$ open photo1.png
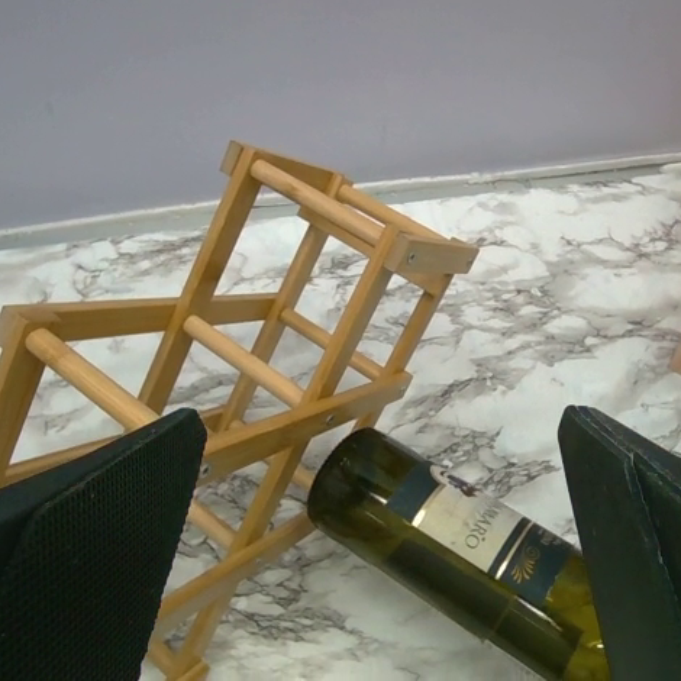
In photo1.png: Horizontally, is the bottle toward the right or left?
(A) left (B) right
B
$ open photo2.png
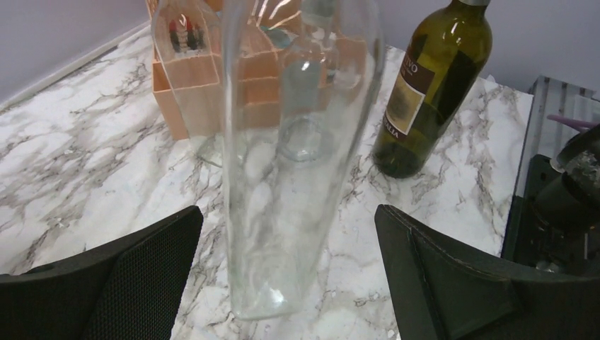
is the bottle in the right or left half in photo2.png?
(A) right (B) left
A
